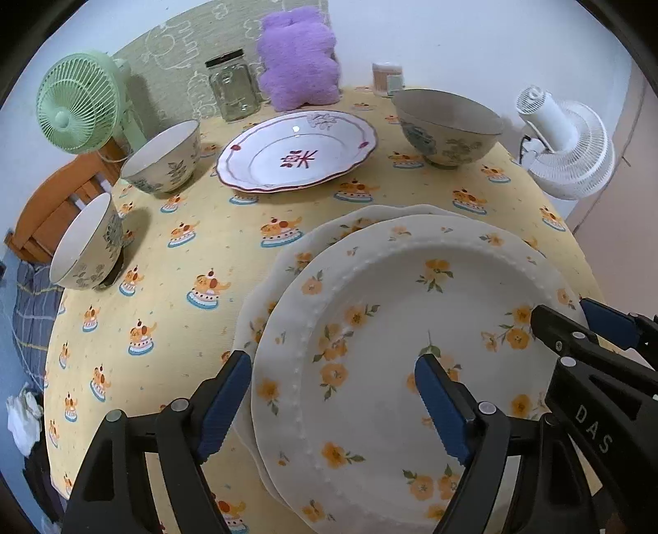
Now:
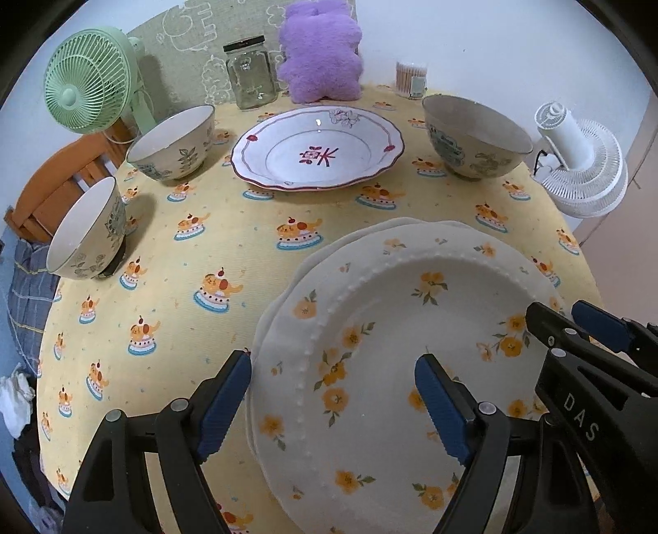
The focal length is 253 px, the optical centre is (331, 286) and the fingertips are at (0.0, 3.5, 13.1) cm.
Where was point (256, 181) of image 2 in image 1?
[239, 186]
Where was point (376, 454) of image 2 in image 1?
[369, 433]
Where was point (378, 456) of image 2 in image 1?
[372, 435]
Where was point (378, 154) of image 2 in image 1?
[353, 151]
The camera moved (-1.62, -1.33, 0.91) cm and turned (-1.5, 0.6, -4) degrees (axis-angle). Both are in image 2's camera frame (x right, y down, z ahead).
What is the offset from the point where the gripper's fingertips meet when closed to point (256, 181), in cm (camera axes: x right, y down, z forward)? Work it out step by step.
In image 1: (239, 186)
Lens distortion: too large to triangulate
Estimated depth ≈ 19.5 cm
Right of the camera ≈ -6.4 cm
Down from the camera ≈ -8.9 cm
Offset = (right, down, depth) - fingertips = (-6.4, -8.9, 19.5) - (0.0, 3.5, 13.1) = (-6.4, -12.4, 6.4) cm
Would the fingertips close on that exact spot? no
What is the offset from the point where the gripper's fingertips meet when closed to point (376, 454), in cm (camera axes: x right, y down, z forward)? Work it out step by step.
In image 1: (369, 433)
Lens distortion: too large to triangulate
Estimated depth ≈ 11.6 cm
Right of the camera ≈ 2.5 cm
Down from the camera ≈ 9.3 cm
Offset = (right, down, depth) - fingertips = (2.5, 9.3, 11.6) - (0.0, 3.5, 13.1) = (2.5, 5.8, -1.5) cm
Would the fingertips close on that exact spot? no
